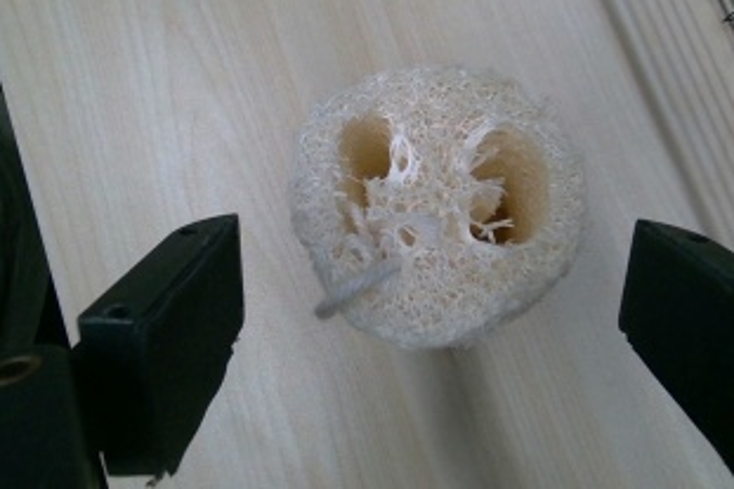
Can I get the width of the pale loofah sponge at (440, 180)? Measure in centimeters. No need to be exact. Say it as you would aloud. six centimetres
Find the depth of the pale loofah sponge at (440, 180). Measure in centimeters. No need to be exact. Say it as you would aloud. ten centimetres
